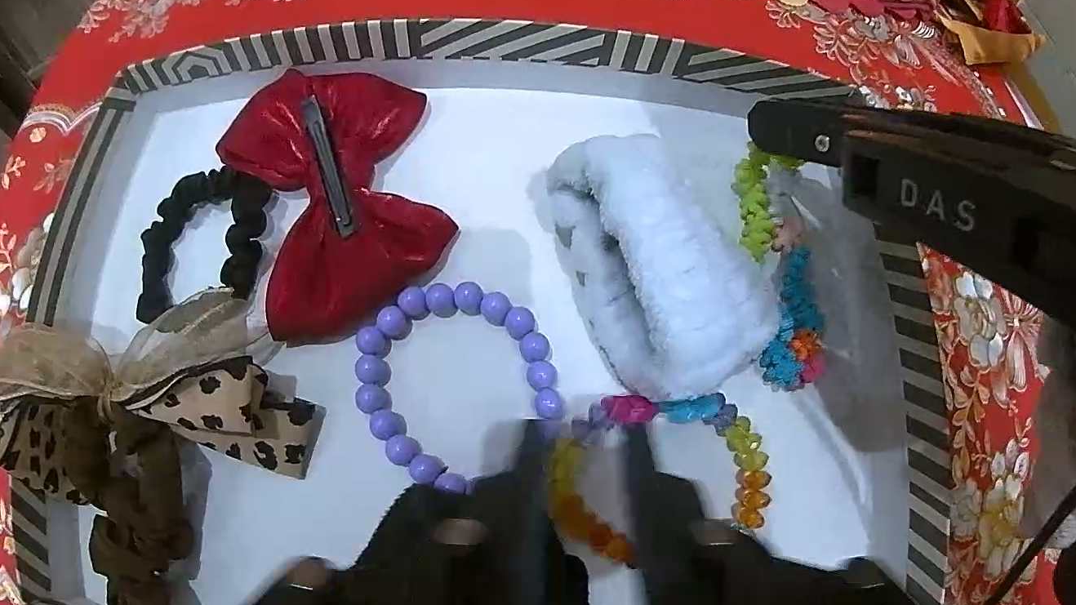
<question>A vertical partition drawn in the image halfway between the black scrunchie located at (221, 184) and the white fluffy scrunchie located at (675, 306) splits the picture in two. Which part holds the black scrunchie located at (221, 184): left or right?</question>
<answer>left</answer>
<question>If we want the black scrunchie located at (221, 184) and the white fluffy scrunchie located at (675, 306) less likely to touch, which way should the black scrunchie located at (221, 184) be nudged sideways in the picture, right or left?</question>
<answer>left</answer>
